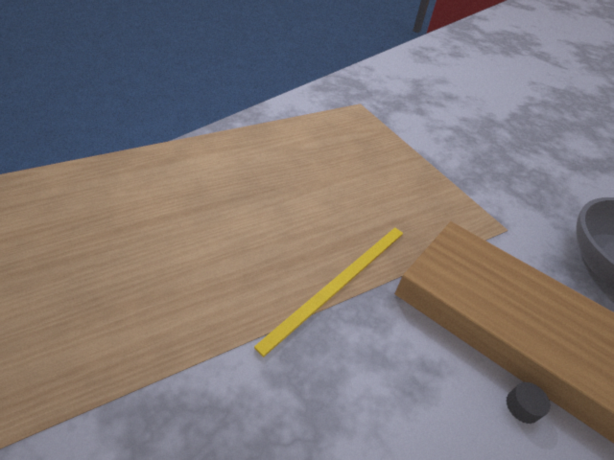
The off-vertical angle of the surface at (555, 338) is 90 deg.
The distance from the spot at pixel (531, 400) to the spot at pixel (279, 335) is 167 mm.
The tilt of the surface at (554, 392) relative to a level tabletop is 90 deg.
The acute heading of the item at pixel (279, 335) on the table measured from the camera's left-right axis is 47 deg.
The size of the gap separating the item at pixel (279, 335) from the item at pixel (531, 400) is 133 mm.
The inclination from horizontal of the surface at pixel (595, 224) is 52 deg.
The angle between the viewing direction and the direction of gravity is 45 deg.
